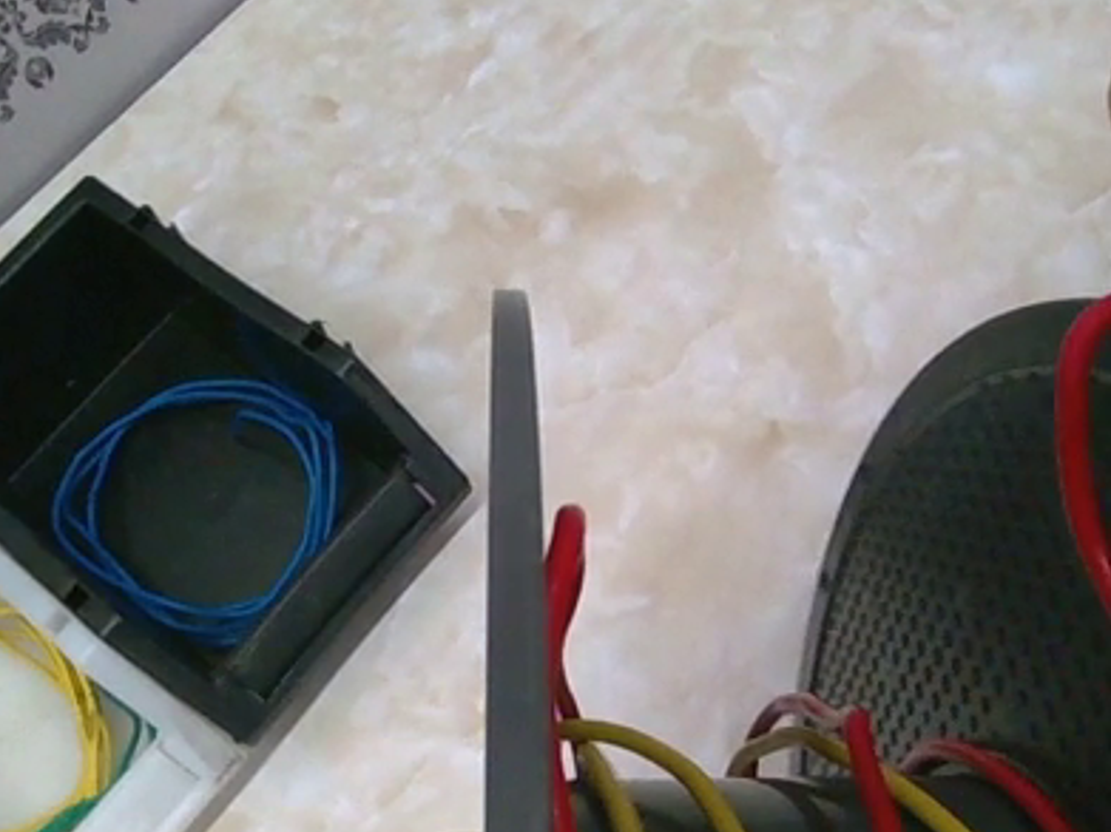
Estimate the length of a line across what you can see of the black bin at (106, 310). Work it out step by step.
True size: about 11.8 cm
Edge pixels: (48, 586), (295, 319)
Size in the image = sqrt((295 - 48)^2 + (586 - 319)^2) = 364 px
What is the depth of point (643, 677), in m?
0.40
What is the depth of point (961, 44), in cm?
48.0
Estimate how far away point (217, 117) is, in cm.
52.2
